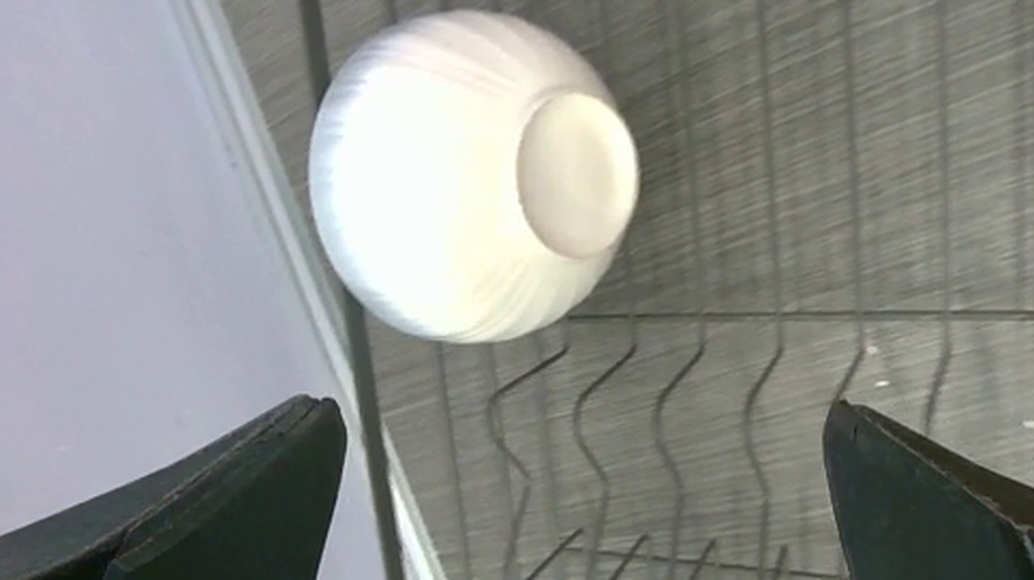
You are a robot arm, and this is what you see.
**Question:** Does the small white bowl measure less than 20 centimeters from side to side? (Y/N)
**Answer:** Y

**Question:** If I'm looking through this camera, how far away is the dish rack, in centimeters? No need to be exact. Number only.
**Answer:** 30

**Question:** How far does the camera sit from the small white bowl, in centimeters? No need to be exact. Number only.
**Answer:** 25

